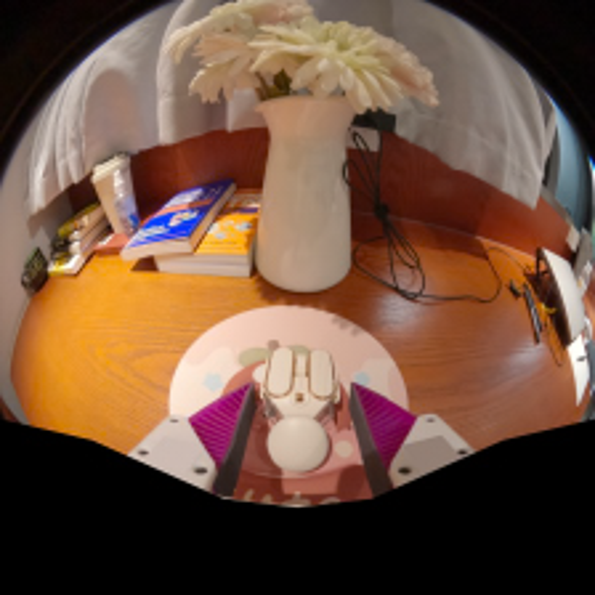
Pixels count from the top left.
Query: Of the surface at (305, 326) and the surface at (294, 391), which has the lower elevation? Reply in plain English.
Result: The surface at (305, 326) is lower.
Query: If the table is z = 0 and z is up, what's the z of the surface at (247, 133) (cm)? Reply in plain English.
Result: It's 15.8 centimeters up.
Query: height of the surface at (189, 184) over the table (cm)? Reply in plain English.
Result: Its height is 6.1 centimeters.
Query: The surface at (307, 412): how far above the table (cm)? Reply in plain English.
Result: Its height is 3.7 centimeters.
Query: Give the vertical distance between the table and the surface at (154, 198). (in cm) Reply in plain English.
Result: Its height is 4.1 centimeters.
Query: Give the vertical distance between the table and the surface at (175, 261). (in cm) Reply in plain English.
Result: Its height is 2.3 centimeters.
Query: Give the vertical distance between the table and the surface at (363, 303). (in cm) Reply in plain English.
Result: It's 0.0 centimeters up.
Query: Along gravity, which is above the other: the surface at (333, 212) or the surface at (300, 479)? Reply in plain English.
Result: It's the surface at (333, 212).
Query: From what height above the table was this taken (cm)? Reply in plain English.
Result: The camera is at 20.9 centimeters.
